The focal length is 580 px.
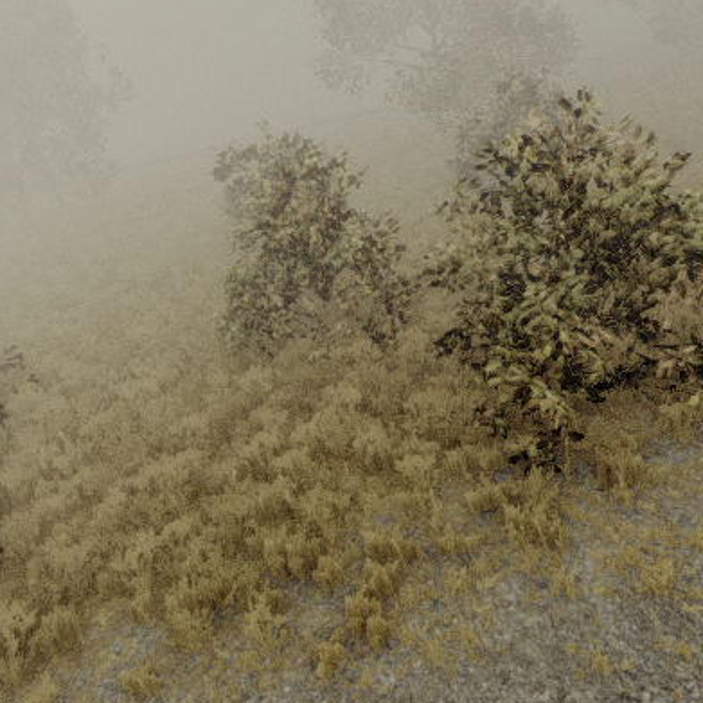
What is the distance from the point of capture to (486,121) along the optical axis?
16.2 m

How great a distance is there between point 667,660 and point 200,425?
5.82 meters

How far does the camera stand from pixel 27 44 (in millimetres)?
24453

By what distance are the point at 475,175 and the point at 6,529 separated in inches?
679

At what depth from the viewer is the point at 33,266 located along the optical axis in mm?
19343

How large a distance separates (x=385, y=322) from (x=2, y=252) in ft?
64.6

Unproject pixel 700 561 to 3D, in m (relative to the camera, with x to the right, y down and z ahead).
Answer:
(2.97, 1.74, 5.61)

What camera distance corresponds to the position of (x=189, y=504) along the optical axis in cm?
760

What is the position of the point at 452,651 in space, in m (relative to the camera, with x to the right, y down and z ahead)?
(0.78, 2.38, 5.22)

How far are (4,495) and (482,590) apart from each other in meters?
6.71

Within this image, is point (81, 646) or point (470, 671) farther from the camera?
point (81, 646)

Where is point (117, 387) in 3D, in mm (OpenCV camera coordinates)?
(-4254, 597, 10256)

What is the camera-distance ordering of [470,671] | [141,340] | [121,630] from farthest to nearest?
[141,340], [121,630], [470,671]

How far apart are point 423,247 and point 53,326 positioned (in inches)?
356

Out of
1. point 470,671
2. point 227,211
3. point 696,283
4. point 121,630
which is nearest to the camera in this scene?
point 470,671

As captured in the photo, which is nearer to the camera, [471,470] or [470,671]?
[470,671]

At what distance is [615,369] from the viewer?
7.67 meters

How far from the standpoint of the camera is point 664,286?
5803 millimetres

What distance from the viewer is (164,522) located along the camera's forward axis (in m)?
6.57

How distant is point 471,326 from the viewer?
280 inches

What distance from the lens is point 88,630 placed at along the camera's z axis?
6041mm

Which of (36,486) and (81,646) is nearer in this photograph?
(81,646)
